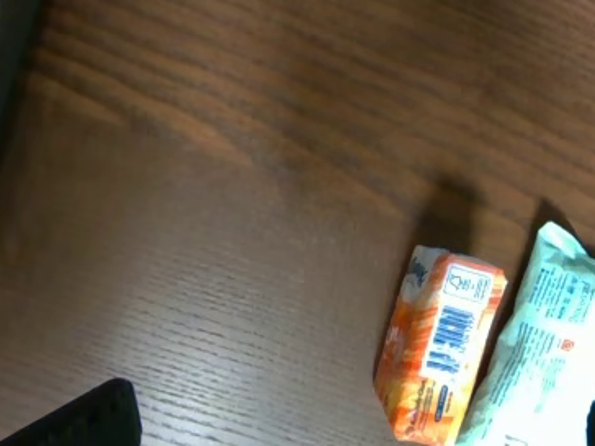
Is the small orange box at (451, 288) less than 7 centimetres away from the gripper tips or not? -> no
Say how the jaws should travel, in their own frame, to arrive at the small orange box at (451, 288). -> right by 3.5 centimetres, down by 3.9 centimetres and forward by 10.1 centimetres
